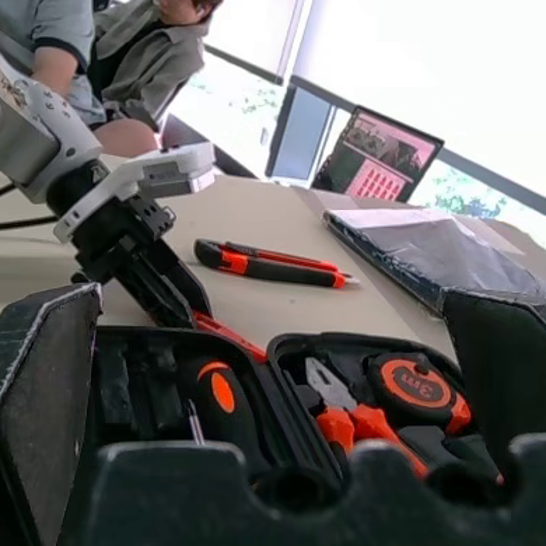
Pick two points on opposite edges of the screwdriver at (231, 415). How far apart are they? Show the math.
Physical span ≈ 2.7 cm
Opposite edges: (205, 427), (251, 407)
Span in pixels = √((251 − 205)² + (427 − 407)²) = 50 px
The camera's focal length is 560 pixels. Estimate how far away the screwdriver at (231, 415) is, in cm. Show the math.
Distance = focal length × physical span ÷ span in pixels = 560 × 2.7 ÷ 50 = 30.2 cm
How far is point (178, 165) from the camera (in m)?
0.335
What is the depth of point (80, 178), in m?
0.356
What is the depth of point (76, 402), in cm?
8.6
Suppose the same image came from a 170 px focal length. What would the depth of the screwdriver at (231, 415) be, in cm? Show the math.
Distance = focal length × physical span ÷ span in pixels = 170 × 2.7 ÷ 50 = 9.2 cm
